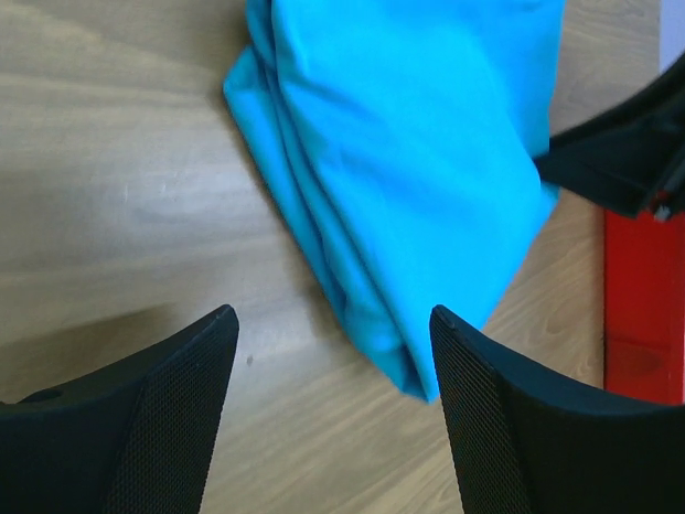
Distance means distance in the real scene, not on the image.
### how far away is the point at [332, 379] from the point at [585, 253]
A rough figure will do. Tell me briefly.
Straight line: 34 cm.

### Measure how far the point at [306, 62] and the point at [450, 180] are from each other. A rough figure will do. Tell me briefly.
It comes to 9 cm.

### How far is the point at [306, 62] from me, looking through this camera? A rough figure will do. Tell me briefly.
Close to 16 cm.

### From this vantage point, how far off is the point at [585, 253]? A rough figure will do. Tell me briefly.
Maybe 43 cm.

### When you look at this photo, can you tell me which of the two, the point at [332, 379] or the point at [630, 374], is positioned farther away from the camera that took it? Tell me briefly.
The point at [630, 374] is further away.

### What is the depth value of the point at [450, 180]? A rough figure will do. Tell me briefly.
Roughly 22 cm.

